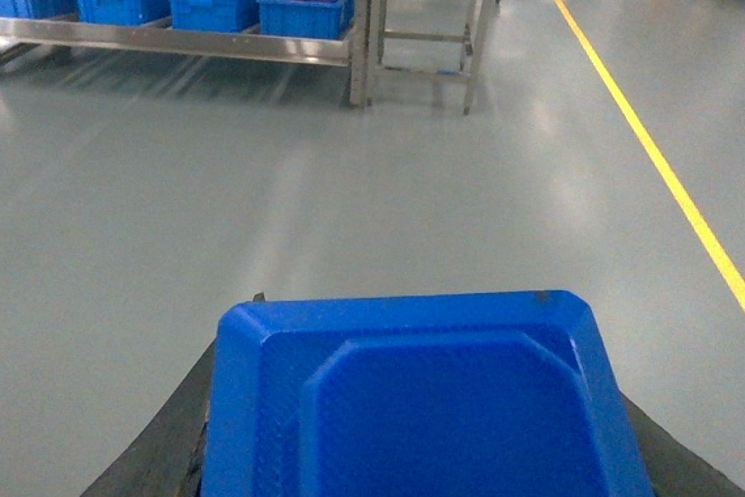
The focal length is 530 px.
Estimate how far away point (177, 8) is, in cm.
230.6
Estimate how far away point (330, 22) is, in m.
2.207
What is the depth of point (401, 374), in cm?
6.1
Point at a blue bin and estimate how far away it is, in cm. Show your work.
Location: (459, 402)
Opposite edges: (211, 400), (621, 400)
Size in pixels = 621 - 211 = 410 px
Actual size ≈ 5.0 cm
Distance = focal length × actual size / size in pixels = 530 × 5.0 / 410 = 6.5 cm
